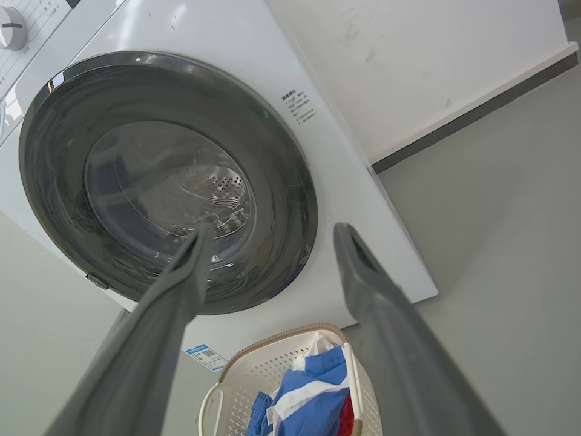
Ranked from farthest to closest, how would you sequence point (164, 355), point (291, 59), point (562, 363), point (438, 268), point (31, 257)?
point (31, 257)
point (438, 268)
point (562, 363)
point (291, 59)
point (164, 355)

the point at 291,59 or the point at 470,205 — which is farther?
the point at 470,205

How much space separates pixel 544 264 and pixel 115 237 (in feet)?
2.657

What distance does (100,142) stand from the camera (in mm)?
441

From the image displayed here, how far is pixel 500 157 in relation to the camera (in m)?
0.823

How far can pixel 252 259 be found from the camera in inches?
20.84

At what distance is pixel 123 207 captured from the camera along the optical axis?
55.0cm

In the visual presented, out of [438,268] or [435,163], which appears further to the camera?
[435,163]

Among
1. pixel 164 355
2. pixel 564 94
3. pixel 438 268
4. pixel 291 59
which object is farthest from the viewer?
pixel 564 94

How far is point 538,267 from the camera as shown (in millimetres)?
573

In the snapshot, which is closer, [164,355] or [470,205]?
[164,355]

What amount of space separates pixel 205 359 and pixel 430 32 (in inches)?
43.08

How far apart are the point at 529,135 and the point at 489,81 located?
0.758 ft

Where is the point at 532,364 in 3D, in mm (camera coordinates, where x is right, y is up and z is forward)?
(374, -228, 474)

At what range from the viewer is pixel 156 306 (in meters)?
0.073

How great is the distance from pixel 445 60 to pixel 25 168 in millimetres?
1066

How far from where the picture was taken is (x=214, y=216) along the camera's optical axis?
55.9cm

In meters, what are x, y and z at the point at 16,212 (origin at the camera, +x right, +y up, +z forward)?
(-0.515, 0.011, 0.514)

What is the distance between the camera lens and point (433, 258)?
72.1cm

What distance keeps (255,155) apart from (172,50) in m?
0.169

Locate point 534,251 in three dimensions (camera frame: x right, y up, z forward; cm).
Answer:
(47.3, -6.4, 60.2)

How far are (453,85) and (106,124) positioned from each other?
97.2 centimetres

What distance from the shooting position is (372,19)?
0.838m
